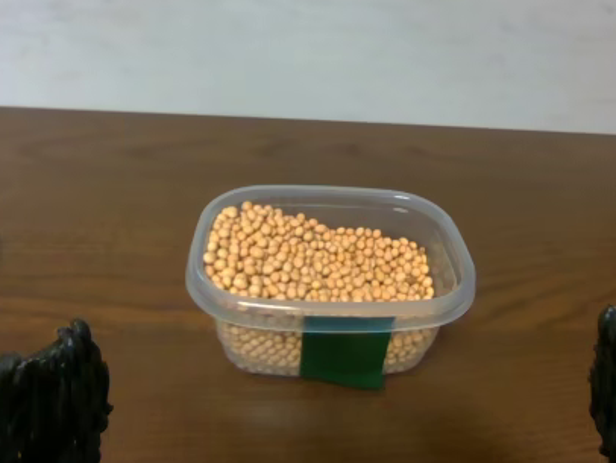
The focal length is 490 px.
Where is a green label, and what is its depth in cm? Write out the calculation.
Location: (343, 348)
Edge pixels: (303, 347), (386, 354)
Apparent size = sqrt((386 - 303)^2 + (354 - 347)^2) = 83 px
Real size: about 4.6 cm
Distance = focal length * real size / apparent size = 490 * 4.6 / 83 = 27.2 cm
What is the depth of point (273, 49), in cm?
57.0
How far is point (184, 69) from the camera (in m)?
0.570
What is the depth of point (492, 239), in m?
0.426
